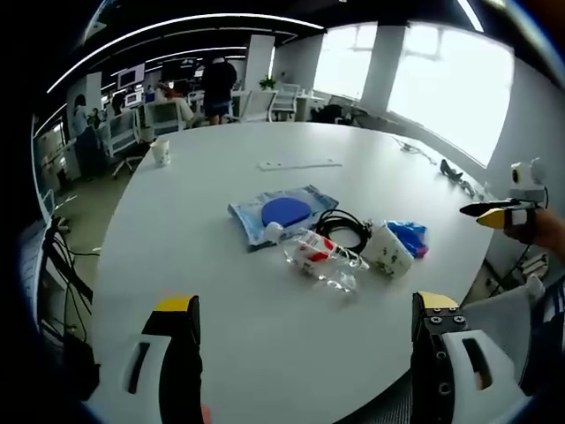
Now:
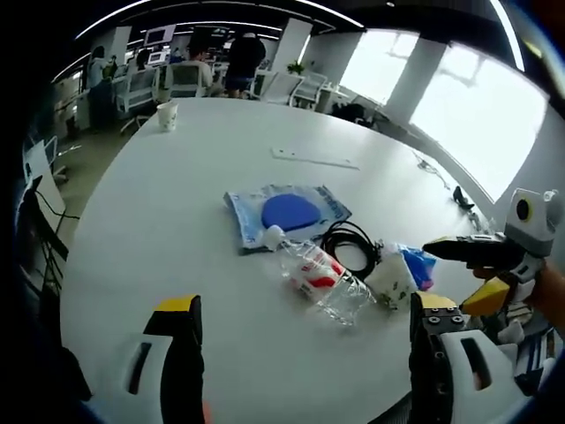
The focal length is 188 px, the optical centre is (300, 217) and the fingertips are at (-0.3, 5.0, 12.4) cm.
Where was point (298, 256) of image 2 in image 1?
[295, 241]
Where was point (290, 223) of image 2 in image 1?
[286, 219]
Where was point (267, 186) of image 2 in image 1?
[261, 195]
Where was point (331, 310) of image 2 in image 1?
[332, 281]
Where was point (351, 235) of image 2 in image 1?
[341, 220]
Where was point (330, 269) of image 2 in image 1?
[323, 246]
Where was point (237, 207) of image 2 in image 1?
[241, 214]
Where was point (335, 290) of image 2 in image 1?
[333, 263]
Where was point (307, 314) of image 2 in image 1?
[313, 290]
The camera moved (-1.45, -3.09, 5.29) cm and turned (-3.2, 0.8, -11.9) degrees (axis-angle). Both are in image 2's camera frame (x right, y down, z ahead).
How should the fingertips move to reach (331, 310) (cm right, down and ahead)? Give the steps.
Match in image 1: (332, 281)
Lens distortion: too large to triangulate
Estimated depth ≈ 22.4 cm
Right of the camera ≈ 4.1 cm
Down from the camera ≈ 12.3 cm
From the fingertips = (right, down, depth) - fingertips = (4.1, 12.3, 22.4) - (-0.3, 5.0, 12.4) = (4.4, 7.3, 10.0) cm
Between the fingers? no
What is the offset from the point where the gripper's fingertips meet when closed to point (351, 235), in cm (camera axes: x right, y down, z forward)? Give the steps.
Match in image 1: (341, 220)
Lens distortion: small
Corrected for the turn = (341, 220) rotated by (3.2, -0.8, 11.9) degrees = (338, 218)
Disparity in y = 218 - 235 = -17 px
Pixels from centre = 218 - 217 = 1 px
Depth = (focal length · move down - pixels from centre · move ahead) / disparity = (188 · (-3.09) - 1 · 5.29) / (-17) = (-580.92 - 5.29) / (-17) = -586.21 / (-17) = 34.5 cm
Right of the camera ≈ 9.7 cm
Down from the camera ≈ 3.4 cm
From the fingertips = (right, down, depth) - fingertips = (9.7, 3.4, 34.5) - (-0.3, 5.0, 12.4) = (10.0, -1.6, 22.1) cm
Between the fingers? no
